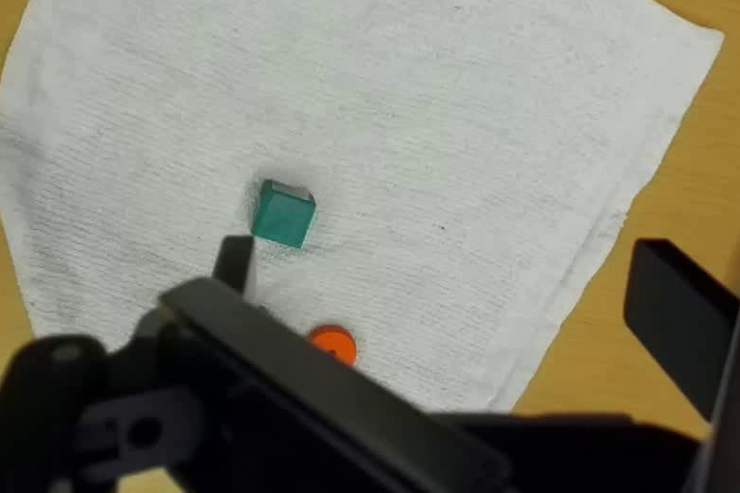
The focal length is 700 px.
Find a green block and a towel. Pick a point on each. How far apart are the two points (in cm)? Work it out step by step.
Green block: pixel (287, 202), depth: about 44.0 cm
Towel: pixel (287, 31), depth: about 44.0 cm
Difference in the image plane: about 10.8 cm
Depth difference = 44.0 - 44.0 = 0.0 cm
Total distance = sqrt(difference in the image plane^2 + depth difference^2) = sqrt(10.8^2 + 0.0^2) = 10.8 cm
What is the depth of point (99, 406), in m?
0.101
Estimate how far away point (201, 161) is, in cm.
45.5
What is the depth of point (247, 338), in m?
0.102
